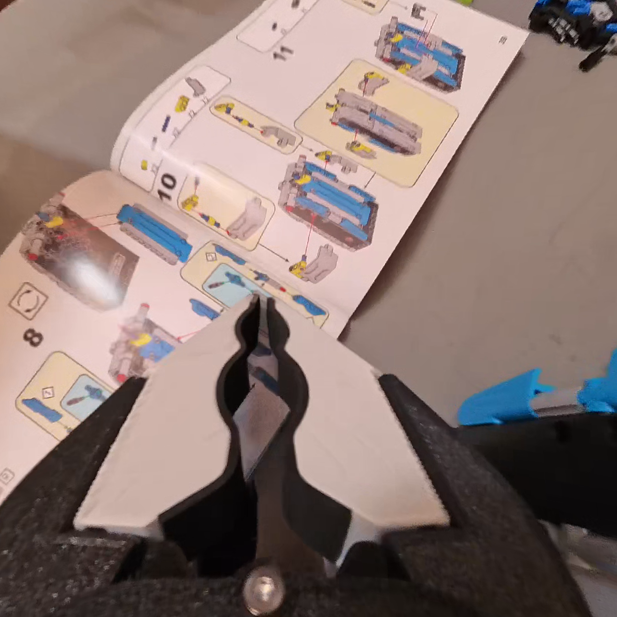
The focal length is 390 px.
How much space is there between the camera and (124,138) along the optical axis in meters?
0.169

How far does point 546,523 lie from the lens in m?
0.099

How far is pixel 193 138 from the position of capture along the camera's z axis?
170 mm

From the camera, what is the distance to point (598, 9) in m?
0.237

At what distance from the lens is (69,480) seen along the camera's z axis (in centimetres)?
6.3

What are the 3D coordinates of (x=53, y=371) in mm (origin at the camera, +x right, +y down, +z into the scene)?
(-94, 23, 132)

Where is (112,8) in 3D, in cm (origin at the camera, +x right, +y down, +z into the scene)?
(-10.5, -15.6, 20.7)

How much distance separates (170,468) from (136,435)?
12 millimetres

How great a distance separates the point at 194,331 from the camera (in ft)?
0.446

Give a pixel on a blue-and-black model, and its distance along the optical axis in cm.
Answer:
(609, 426), 8.9 cm

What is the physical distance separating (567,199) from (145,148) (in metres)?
0.196

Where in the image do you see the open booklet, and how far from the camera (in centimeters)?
(308, 135), 18.2 centimeters

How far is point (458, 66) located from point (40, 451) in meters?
0.257

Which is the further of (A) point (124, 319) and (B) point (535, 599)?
(A) point (124, 319)

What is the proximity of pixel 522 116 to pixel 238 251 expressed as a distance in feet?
0.533

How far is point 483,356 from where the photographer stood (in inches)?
6.70

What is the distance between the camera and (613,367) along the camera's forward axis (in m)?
0.094
